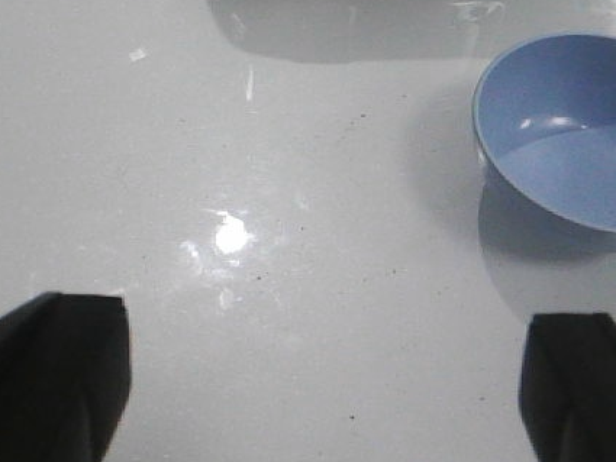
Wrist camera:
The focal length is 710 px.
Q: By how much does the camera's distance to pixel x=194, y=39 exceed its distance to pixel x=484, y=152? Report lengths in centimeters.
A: In this image, pixel x=194, y=39 is behind pixel x=484, y=152 by roughly 11.9 centimetres.
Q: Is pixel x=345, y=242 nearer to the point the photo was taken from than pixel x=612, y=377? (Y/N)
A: N
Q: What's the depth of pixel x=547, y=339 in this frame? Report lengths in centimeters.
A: The range from the camera to pixel x=547, y=339 is 10.0 centimetres.
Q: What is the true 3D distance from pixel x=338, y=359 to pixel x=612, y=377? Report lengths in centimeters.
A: The 3D distance between pixel x=338, y=359 and pixel x=612, y=377 comes to 26.9 centimetres.
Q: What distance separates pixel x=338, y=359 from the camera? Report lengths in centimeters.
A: Pixel x=338, y=359 sits 35.5 centimetres from the camera.
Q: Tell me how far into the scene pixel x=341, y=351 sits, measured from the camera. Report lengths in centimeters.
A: The z-distance from the camera to pixel x=341, y=351 is 35.7 centimetres.
